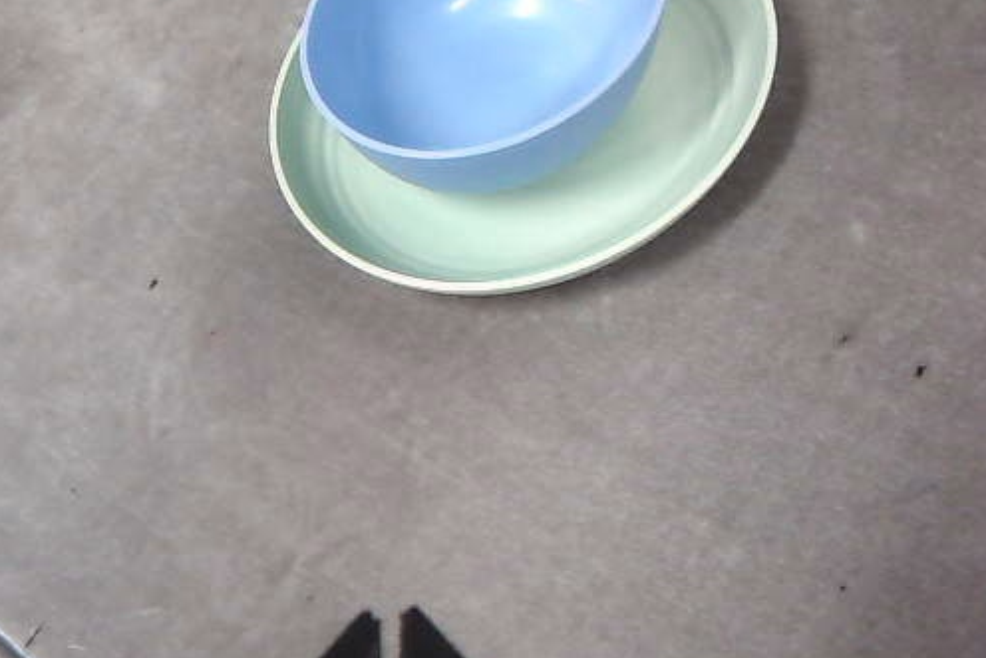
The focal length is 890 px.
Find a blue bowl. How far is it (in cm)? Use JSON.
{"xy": [470, 68], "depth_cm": 37.9}
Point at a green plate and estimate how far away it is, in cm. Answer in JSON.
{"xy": [535, 237], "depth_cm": 34.5}
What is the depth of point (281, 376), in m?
0.363
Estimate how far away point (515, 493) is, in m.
0.314
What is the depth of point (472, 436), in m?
0.327
